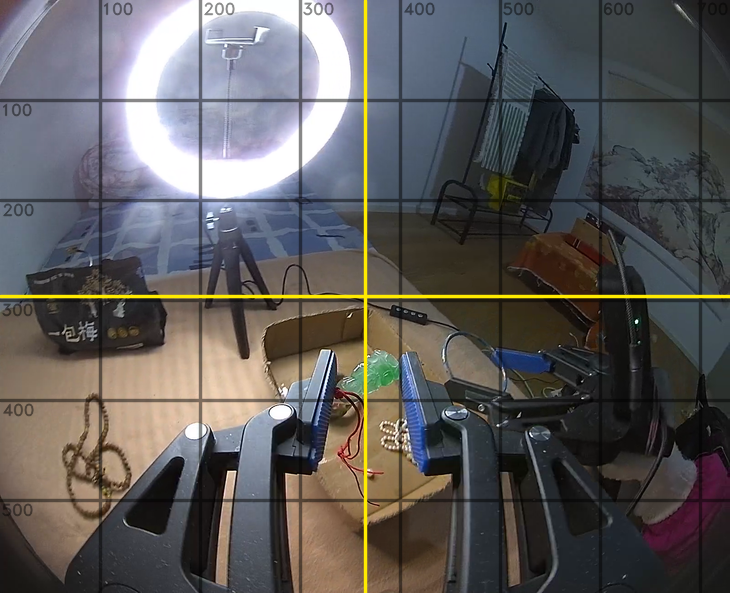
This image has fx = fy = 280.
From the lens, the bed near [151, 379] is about 0.9 feet away.
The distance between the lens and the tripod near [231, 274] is 1.1 feet.
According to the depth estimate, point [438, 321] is 1.7 feet from the camera.
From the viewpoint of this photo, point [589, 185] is 7.3 feet away.
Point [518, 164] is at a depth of 6.5 feet.
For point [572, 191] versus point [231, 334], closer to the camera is point [231, 334].
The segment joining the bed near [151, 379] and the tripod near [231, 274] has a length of 0.6 feet.
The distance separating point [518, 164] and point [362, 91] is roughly 4.8 feet.
